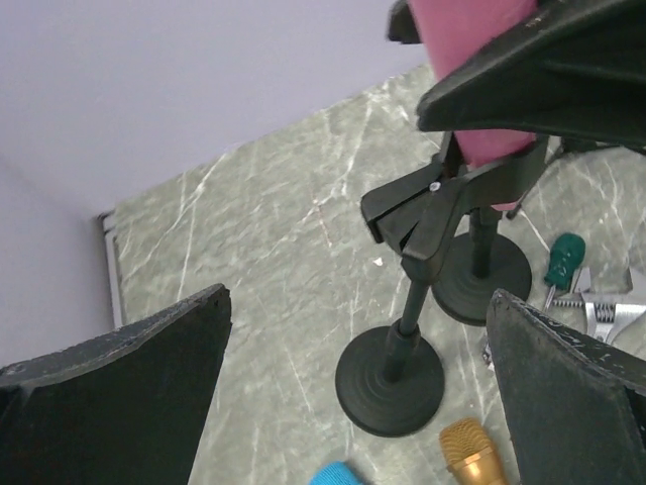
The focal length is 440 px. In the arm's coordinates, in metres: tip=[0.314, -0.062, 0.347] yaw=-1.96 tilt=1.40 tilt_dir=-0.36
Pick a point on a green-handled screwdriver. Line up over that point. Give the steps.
Green-handled screwdriver: at (568, 247)
Where the gripper would land: (431, 423)
Error right in the picture ≈ 0.155 m
Error up in the picture ≈ 0.165 m
Picture right, in the arm's axes = (cos(yaw), sin(yaw)) = (cos(-1.96), sin(-1.96)) = (-0.379, -0.925)
Picture up, in the arm's axes = (-sin(yaw), cos(yaw)) = (0.925, -0.379)
Move = error right × picture right + error up × picture up = 0.155 × (-0.379, -0.925) + 0.165 × (0.925, -0.379) = (0.094, -0.206) m
Target = tip + move = (0.314, -0.062) + (0.094, -0.206) = (0.408, -0.268) m
Distance to move = √(0.094² + (-0.206)²) = 0.226 m
Lined up to begin with (within 0.02 m)? 0.226 ≥ 0.02, so no
